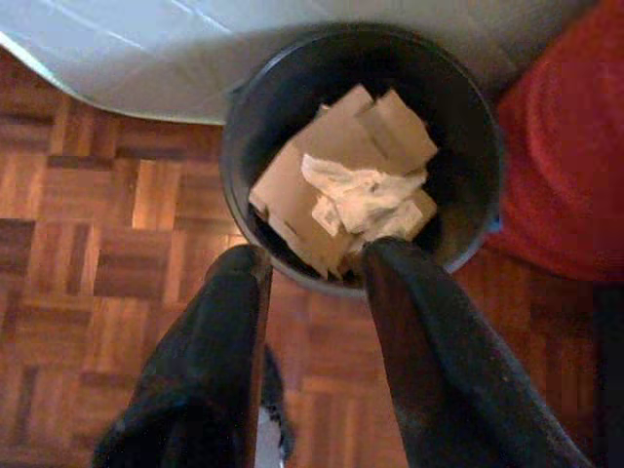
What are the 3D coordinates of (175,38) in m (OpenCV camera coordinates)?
(-0.158, -0.221, 0.454)

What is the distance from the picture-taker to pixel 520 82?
1.346 ft

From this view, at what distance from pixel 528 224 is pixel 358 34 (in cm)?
29.8

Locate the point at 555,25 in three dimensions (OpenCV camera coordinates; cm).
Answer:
(24.1, -20.2, 39.0)

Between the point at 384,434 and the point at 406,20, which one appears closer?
the point at 406,20

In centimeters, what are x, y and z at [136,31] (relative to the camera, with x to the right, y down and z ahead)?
(-20.0, -22.4, 44.5)

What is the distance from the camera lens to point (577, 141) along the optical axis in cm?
34.5

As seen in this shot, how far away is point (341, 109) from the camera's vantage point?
49.0 cm

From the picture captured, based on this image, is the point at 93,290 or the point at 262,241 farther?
the point at 93,290

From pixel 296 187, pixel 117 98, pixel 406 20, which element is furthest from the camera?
pixel 117 98

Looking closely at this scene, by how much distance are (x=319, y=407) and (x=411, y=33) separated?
1.823 feet

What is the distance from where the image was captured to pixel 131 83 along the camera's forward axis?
57.6cm

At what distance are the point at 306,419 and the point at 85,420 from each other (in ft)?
1.21

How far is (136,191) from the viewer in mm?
693

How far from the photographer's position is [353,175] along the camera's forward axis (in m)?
0.53

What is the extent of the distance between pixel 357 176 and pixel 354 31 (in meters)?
0.18

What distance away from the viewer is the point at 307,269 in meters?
0.49

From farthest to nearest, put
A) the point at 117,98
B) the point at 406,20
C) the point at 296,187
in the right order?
the point at 117,98 → the point at 296,187 → the point at 406,20

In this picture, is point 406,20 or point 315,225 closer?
point 406,20

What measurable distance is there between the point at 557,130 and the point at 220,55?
0.38 metres

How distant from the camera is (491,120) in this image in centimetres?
41.3

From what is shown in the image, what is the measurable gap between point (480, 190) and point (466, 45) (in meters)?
0.16

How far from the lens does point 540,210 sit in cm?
43.5
